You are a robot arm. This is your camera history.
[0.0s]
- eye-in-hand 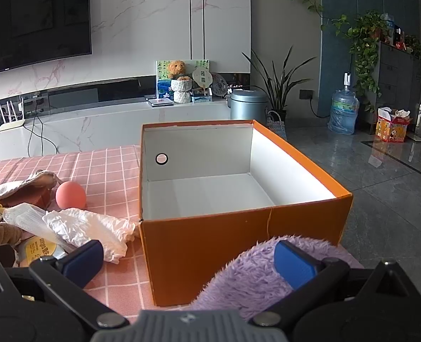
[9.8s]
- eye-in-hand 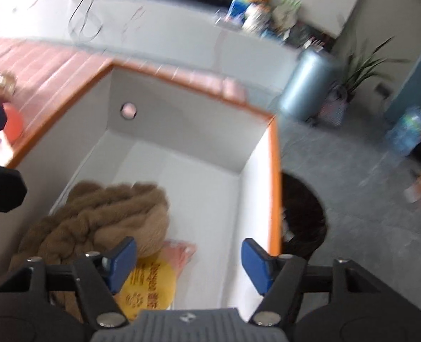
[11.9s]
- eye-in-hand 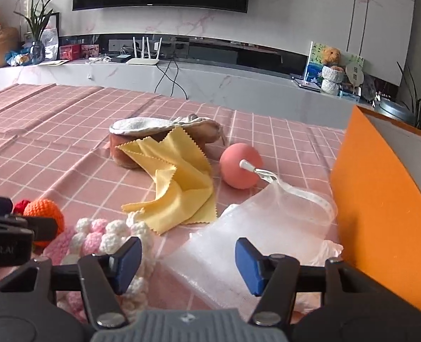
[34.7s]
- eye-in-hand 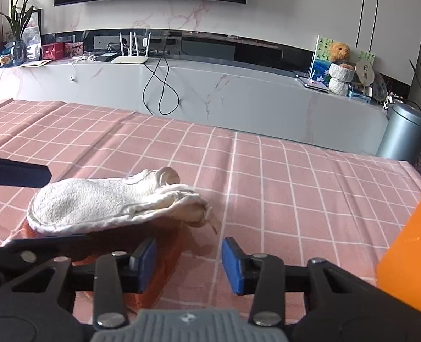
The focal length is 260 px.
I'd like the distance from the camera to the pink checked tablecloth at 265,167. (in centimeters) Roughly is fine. 34 cm
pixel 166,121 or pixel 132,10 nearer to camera Pixel 166,121
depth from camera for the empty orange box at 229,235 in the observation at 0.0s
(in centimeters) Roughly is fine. 20 cm
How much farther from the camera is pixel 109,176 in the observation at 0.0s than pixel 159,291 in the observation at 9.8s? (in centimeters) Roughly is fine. 31 cm
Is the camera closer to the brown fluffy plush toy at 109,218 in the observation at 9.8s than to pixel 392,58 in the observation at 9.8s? Yes
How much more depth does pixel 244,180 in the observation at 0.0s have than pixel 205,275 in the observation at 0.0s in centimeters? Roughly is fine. 29 cm
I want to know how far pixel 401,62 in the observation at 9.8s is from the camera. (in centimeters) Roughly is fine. 144 cm
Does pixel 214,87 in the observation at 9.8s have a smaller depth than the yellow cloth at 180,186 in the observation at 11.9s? No
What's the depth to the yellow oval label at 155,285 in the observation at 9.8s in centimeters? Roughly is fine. 21 cm
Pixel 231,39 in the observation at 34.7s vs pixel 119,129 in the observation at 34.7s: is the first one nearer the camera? No
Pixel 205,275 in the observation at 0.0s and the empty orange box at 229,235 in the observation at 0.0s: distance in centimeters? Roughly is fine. 5 cm
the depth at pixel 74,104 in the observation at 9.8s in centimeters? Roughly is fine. 23 cm
